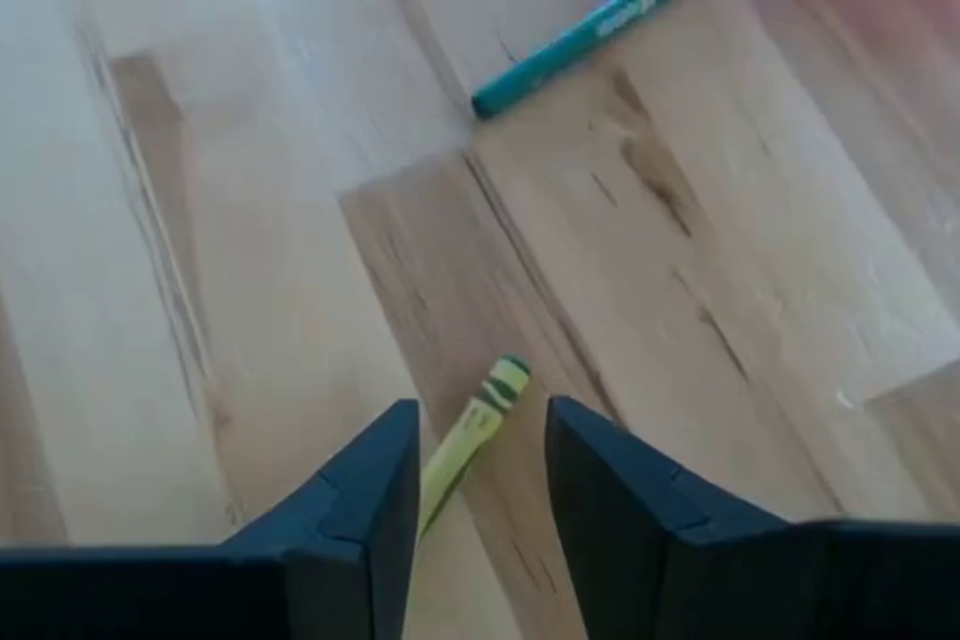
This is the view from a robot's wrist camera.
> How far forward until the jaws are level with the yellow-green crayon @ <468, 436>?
0.9 in ahead.
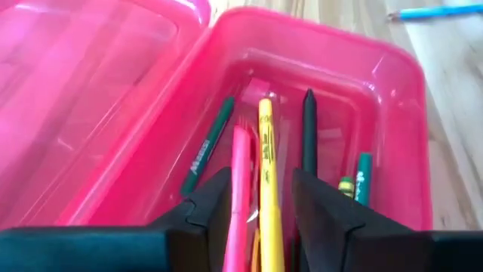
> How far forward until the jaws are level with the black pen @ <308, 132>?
2.0 in ahead.
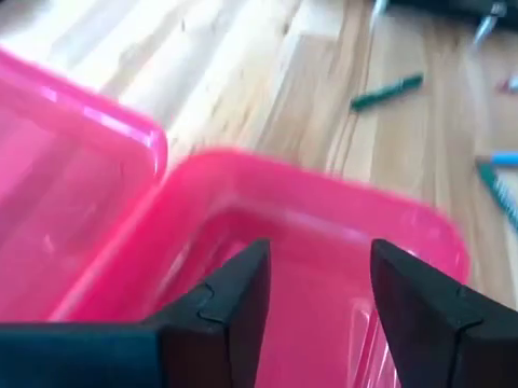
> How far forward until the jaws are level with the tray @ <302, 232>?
2.8 in ahead.
